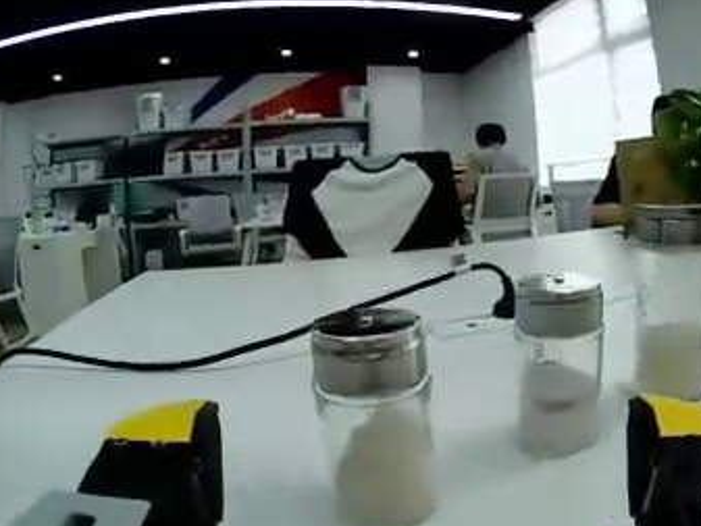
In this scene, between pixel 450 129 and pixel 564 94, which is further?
pixel 450 129

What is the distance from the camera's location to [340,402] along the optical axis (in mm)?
155

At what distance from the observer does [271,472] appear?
21.2cm

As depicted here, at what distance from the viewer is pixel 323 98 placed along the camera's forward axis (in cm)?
496.2

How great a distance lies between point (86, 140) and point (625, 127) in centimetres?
554.8

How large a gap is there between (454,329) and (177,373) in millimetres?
265

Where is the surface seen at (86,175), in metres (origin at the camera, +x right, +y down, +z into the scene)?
(-3.108, -0.887, 4.343)

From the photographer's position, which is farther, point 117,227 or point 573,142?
point 117,227

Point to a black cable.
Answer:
[165,366]

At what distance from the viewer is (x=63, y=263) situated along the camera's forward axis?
2632 millimetres

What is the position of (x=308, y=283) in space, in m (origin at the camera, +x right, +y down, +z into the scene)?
(-0.071, 0.035, 0.739)

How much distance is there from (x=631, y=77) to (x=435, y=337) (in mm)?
3255

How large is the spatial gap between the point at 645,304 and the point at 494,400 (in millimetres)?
115

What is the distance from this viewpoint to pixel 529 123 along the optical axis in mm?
4008

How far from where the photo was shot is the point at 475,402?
0.270 meters

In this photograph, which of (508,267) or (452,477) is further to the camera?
(508,267)

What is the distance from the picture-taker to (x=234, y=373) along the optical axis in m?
0.355

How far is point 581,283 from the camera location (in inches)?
7.70
